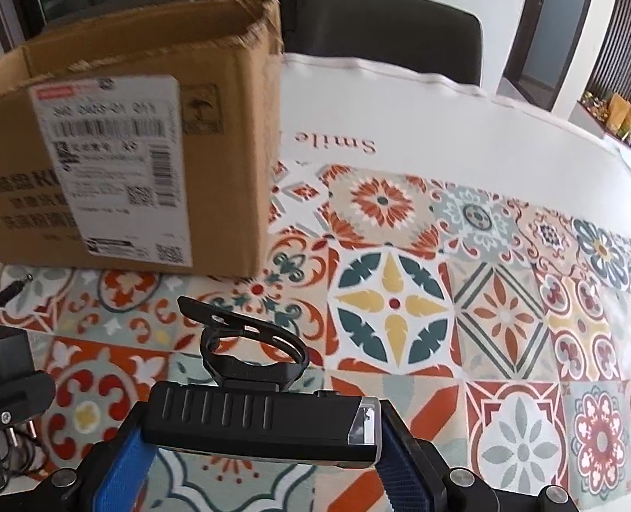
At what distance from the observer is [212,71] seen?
0.403 ft

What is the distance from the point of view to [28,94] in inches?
4.50

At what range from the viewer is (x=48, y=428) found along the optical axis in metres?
0.155

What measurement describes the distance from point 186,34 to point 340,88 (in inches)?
10.04

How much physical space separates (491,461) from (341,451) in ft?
0.496

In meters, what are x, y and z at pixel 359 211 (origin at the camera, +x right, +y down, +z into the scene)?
(0.036, -0.037, 0.291)

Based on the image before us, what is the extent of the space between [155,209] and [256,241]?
0.060m

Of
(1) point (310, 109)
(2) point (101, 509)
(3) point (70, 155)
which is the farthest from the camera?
(1) point (310, 109)

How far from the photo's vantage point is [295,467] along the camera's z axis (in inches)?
6.55

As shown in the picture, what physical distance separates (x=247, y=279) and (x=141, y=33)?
217 millimetres

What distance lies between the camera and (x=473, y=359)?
0.218 metres

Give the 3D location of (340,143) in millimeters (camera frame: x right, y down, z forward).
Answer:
(28, -115, 352)

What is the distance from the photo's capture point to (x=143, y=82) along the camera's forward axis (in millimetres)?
122

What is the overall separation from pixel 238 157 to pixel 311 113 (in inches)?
10.33

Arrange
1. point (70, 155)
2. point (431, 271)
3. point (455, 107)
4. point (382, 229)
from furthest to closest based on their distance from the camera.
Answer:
point (455, 107)
point (382, 229)
point (431, 271)
point (70, 155)

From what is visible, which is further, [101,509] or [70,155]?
[70,155]

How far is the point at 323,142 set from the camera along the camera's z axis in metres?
0.351

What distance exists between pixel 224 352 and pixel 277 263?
0.075 metres

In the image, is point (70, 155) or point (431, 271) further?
point (431, 271)

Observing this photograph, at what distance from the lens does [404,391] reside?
200 mm

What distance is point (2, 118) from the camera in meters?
0.120

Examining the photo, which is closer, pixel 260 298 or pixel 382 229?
pixel 260 298

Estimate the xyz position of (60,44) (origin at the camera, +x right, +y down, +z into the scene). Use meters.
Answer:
(-0.204, -0.199, 0.210)
